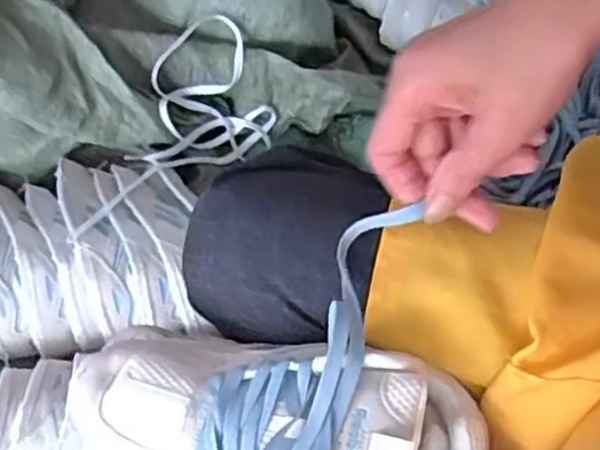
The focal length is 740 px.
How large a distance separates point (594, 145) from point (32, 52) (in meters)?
0.55

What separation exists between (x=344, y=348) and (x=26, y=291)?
0.46 metres

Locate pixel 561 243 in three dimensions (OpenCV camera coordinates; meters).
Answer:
(0.141, 0.010, 0.392)

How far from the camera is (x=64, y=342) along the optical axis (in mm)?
743

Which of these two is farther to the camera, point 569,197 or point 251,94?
point 251,94

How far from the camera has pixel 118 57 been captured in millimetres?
814

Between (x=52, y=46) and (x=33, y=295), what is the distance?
0.25m

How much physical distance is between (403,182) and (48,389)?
440 millimetres

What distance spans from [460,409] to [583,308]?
0.08 m

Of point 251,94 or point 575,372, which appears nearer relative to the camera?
point 575,372

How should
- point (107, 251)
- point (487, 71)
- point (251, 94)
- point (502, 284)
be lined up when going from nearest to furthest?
1. point (487, 71)
2. point (502, 284)
3. point (107, 251)
4. point (251, 94)

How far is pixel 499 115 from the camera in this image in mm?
349

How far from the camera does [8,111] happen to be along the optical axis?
77.3cm

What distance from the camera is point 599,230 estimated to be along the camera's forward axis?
402 millimetres

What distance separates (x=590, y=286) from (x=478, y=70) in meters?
0.13

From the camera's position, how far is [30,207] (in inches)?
31.86

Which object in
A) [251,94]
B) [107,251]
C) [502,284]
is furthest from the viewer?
[251,94]

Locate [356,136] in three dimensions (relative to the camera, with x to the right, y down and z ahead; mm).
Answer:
(72, -105, 933)

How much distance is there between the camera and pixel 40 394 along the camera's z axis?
0.67m

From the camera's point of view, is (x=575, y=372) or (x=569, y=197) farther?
(x=569, y=197)

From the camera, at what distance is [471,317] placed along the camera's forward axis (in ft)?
1.25

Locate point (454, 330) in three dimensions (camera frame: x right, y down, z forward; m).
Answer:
(0.082, 0.056, 0.384)

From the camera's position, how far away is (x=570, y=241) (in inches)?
15.43
